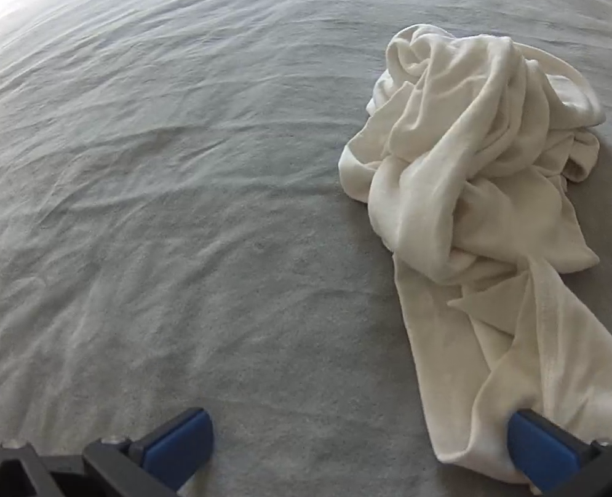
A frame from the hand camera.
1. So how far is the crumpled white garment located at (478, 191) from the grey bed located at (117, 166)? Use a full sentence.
The distance separating the crumpled white garment located at (478, 191) and the grey bed located at (117, 166) is roughly 20.1 cm.
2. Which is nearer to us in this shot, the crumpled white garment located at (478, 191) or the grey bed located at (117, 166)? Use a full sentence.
Checking the crumpled white garment located at (478, 191) against the grey bed located at (117, 166), the one with less depth is the crumpled white garment.
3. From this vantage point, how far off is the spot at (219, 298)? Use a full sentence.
From where the picture was taken, the spot at (219, 298) is about 18.3 cm away.
